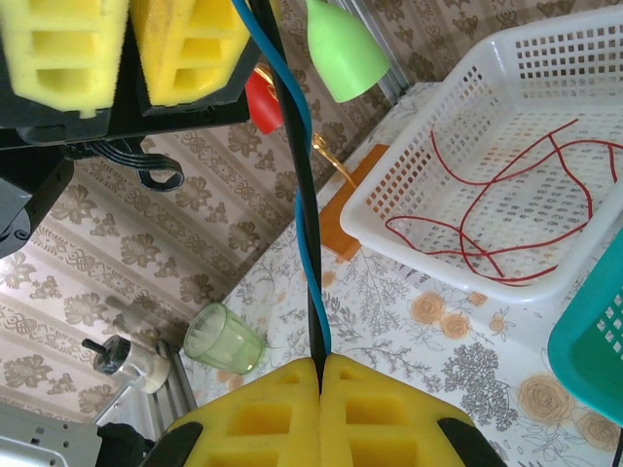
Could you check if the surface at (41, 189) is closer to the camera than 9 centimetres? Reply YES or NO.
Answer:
NO
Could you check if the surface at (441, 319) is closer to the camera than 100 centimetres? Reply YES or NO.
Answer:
YES
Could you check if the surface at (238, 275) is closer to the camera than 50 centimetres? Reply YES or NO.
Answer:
NO
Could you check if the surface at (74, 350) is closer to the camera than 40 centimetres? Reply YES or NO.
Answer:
NO
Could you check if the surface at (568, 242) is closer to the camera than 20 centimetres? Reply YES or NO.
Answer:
NO
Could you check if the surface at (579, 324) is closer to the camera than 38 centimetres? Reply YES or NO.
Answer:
YES
